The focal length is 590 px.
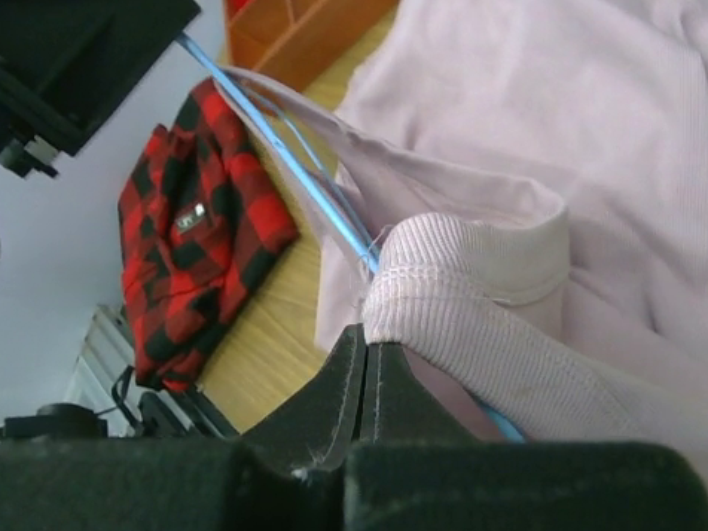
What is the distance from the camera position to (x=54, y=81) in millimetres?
227

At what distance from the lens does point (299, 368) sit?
0.458 m

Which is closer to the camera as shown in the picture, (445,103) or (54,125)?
(54,125)

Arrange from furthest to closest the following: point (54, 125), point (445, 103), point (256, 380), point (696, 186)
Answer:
point (256, 380), point (445, 103), point (696, 186), point (54, 125)

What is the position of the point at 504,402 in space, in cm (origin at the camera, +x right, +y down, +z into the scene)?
(3.6, 3.3, 13.7)

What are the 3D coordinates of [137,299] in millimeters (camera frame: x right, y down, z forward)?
(-216, 34, 601)

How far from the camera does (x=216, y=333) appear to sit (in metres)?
0.526

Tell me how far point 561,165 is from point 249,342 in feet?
1.017

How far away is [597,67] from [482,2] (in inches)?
4.29

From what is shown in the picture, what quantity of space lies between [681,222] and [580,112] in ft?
0.283

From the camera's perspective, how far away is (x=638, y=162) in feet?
0.886

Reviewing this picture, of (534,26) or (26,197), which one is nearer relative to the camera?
(534,26)

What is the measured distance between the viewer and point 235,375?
51.8 centimetres

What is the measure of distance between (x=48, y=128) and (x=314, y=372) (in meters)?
0.272

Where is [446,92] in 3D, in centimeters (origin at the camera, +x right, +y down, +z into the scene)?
(6.4, -11.8, 39.7)

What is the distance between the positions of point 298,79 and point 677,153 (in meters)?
0.352

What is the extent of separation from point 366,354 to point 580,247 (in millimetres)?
201

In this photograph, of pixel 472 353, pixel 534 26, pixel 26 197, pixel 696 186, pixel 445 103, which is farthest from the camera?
pixel 26 197

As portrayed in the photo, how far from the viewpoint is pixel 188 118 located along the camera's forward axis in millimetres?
641

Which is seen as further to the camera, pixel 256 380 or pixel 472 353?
pixel 256 380

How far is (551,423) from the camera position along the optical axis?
0.464 ft

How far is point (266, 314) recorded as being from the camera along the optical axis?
503mm

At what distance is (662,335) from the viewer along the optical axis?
0.866ft
